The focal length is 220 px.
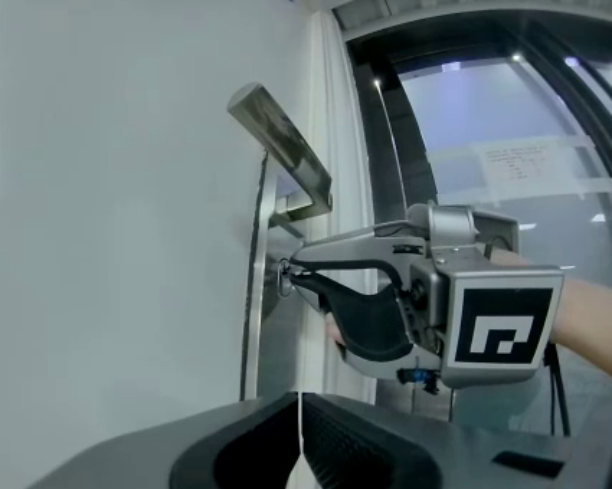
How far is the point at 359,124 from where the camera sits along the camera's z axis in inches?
17.84

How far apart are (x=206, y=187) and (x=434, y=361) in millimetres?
197

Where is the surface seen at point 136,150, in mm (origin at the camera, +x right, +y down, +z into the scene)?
(-103, -63, 112)

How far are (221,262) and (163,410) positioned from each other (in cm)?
10.9

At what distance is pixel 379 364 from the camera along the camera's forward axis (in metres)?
0.119

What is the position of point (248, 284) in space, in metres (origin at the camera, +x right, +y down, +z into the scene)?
(-0.049, 0.033, 0.177)

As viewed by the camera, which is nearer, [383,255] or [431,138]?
[383,255]

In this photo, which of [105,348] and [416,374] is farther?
[416,374]

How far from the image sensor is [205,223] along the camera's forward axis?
15.2 cm

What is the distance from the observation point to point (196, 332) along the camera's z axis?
126 mm

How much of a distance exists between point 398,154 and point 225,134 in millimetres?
739

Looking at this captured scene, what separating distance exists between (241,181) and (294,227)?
72 mm

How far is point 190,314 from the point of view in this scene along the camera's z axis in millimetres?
126

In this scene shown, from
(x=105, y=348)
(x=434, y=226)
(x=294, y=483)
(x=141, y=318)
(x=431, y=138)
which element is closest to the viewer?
(x=105, y=348)

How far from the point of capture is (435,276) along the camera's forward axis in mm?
93

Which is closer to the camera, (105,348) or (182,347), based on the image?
(105,348)

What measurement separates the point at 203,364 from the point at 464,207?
0.206m

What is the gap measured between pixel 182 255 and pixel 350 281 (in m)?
0.211

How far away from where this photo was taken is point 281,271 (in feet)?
0.660

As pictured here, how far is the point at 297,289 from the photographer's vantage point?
21.5cm

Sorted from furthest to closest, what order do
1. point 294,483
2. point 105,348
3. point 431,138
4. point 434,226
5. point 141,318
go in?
point 431,138
point 294,483
point 434,226
point 141,318
point 105,348

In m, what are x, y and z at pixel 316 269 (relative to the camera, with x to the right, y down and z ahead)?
(0.008, 0.021, 0.178)

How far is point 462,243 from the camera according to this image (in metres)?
0.118
